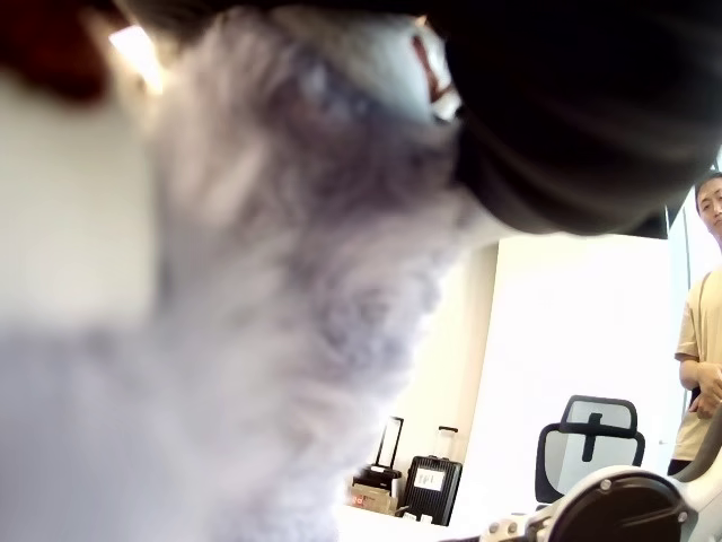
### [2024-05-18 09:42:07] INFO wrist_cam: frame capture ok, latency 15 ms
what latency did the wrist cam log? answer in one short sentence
the wrist cam logged a latency of 15 ms.

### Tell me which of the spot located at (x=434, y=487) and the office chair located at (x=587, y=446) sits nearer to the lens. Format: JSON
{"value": "office chair"}

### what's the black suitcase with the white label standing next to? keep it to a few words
a cardboard-coloured box with black stuff on top

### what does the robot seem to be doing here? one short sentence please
it seems to be handling something soft, grey and fluffy right up close to the camera.

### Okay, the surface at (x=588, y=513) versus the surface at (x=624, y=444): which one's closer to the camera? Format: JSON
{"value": "surface at (x=588, y=513)"}

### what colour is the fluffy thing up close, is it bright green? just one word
grey

